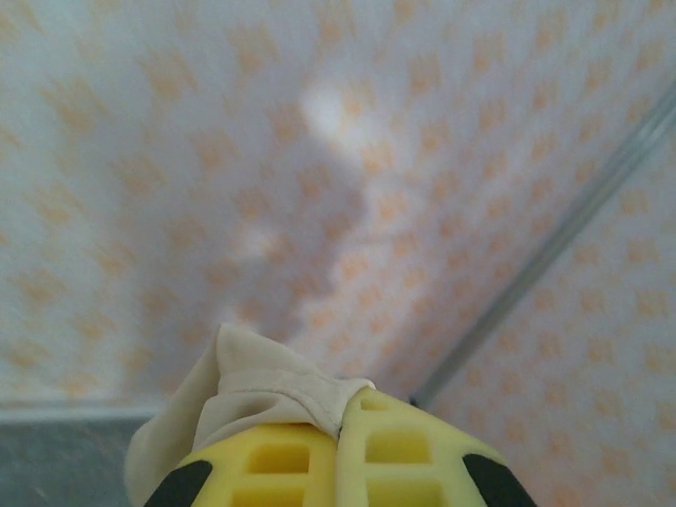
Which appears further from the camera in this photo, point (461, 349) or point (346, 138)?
point (461, 349)

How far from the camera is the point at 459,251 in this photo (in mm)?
787

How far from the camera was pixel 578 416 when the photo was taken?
0.77 m

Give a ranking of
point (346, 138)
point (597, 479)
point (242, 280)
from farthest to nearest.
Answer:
point (597, 479) > point (242, 280) > point (346, 138)

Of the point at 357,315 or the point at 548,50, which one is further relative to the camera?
the point at 357,315

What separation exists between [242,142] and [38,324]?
1.213 feet

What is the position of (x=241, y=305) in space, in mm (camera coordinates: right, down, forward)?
(-147, 82, 667)

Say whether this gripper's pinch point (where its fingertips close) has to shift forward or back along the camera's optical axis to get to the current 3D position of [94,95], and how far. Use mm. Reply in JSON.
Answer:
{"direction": "forward", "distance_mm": 323}

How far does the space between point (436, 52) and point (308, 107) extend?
0.584ft

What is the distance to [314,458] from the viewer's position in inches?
2.51

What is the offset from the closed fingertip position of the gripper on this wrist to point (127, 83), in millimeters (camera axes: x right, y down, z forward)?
(-211, -209, 327)

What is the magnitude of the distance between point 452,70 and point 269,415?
56.7 cm

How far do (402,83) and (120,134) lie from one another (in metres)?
0.34

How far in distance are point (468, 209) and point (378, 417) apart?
0.69m

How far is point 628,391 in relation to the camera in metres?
0.71

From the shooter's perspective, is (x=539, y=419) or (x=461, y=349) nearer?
(x=539, y=419)

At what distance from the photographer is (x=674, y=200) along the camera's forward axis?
0.70 m

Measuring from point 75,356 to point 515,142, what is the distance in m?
0.75

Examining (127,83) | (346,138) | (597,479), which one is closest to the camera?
(127,83)

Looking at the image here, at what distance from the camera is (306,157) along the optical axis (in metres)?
0.55

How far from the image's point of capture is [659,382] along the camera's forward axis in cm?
68.0

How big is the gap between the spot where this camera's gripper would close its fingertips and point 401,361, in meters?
0.90

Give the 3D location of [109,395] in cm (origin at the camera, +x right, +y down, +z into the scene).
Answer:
(-36.7, 23.2, 67.7)

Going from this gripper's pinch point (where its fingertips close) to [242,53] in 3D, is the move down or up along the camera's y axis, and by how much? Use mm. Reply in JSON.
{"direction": "up", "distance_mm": 250}

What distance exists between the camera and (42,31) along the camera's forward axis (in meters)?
0.37

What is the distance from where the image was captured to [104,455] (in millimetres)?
606

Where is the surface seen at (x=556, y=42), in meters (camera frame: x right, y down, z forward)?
(0.312, -0.296, 0.576)
